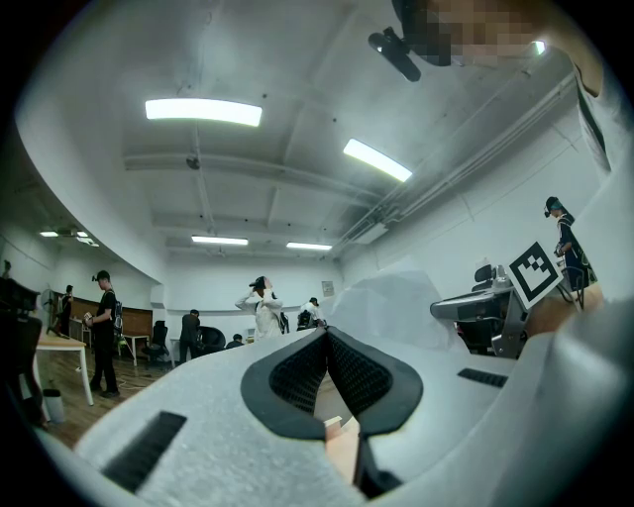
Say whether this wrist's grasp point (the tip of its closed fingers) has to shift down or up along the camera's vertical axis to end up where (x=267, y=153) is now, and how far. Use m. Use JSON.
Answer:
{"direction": "up", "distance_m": 1.714}

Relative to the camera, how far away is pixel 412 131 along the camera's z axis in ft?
6.403

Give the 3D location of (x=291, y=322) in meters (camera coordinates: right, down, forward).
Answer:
(-0.862, 2.008, 4.130)

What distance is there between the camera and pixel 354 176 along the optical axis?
283.9 cm

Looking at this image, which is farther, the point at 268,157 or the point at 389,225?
the point at 389,225

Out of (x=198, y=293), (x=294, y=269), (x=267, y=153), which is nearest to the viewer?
(x=267, y=153)

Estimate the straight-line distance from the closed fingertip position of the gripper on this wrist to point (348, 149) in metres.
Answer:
1.945

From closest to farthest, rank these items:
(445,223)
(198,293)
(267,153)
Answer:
(267,153) < (445,223) < (198,293)

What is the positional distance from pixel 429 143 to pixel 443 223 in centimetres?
162.8

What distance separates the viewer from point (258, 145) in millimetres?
1961

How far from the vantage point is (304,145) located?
83.87 inches

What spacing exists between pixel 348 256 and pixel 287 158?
3.692 metres

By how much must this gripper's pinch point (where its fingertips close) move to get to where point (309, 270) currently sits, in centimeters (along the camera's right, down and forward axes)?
(-39.5, 51.1, 485.1)

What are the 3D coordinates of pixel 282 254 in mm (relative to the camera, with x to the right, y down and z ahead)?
(-1176, 31, 4514)

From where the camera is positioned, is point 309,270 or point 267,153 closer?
point 267,153

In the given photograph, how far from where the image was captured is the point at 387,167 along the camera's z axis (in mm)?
1811

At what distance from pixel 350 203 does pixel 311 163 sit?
1.347 m

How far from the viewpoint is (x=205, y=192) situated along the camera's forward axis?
1943 mm

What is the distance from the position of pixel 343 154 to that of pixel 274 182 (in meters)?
1.305

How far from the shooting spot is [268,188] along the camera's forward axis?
8.910 ft

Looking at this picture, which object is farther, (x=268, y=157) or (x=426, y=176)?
(x=426, y=176)

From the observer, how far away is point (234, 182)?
2395mm

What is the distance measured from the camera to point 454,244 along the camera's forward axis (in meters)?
2.330

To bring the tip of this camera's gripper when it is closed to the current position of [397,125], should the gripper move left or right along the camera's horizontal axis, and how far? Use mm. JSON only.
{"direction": "right", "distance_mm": 1262}

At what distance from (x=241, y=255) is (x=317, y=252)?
2414mm

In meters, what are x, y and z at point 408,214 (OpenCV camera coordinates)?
(1.888, -0.858, 2.924)

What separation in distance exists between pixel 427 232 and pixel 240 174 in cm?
377.2
